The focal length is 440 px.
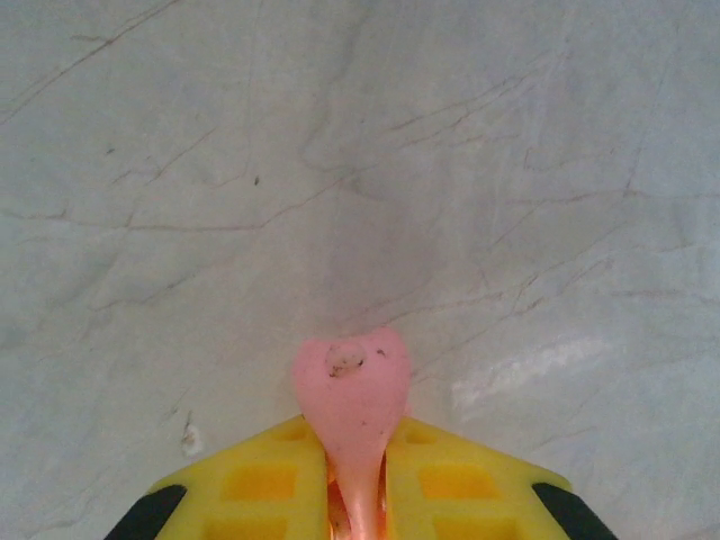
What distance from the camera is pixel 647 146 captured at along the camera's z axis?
0.328ft

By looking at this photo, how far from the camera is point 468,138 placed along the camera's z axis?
0.324ft

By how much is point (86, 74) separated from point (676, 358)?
15.2 cm

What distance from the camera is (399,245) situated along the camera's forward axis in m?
0.102

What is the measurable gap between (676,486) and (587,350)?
0.044 meters

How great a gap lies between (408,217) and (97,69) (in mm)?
76

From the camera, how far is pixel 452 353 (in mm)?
106

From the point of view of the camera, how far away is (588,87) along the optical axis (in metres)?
0.098

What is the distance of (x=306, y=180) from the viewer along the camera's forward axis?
0.099 m

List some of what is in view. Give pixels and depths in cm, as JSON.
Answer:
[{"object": "pig", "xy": [351, 383], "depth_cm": 7.9}]

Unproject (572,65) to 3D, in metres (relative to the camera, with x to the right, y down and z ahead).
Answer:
(0.049, -0.046, 0.097)

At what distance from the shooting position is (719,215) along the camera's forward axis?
10.3cm

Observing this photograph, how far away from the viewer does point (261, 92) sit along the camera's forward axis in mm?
97

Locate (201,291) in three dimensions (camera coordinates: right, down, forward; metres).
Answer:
(-0.035, 0.005, 0.102)

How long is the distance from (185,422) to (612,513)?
0.111 meters
